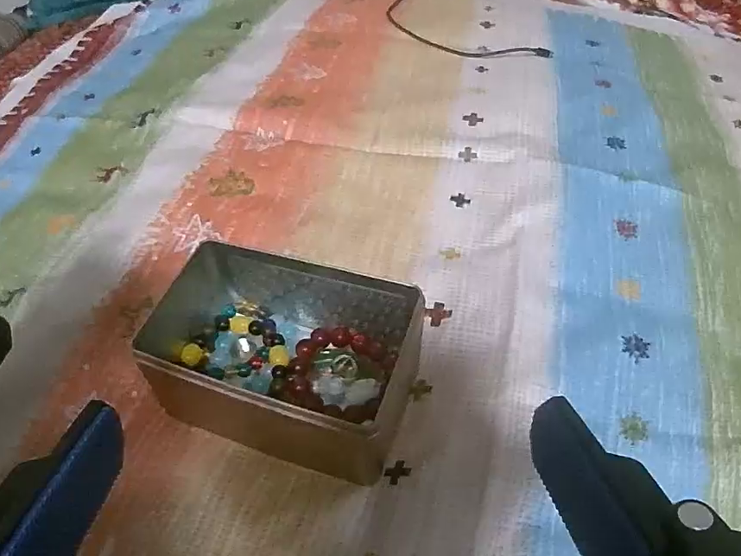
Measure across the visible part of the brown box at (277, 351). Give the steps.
Physical span: about 10.9 cm
Edge pixels: (247, 445), (306, 262)
Span in the image = sqrt((306 - 247)^2 + (445 - 262)^2) = 192 px
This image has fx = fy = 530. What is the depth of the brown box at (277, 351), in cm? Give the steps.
Depth = focal length * physical span / span in the image = 530 * 10.9 / 192 = 30.1 cm
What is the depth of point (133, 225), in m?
0.416
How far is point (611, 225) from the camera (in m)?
0.383
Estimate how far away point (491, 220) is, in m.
0.398
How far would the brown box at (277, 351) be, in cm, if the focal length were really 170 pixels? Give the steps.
Depth = focal length * physical span / span in the image = 170 * 10.9 / 192 = 9.7 cm
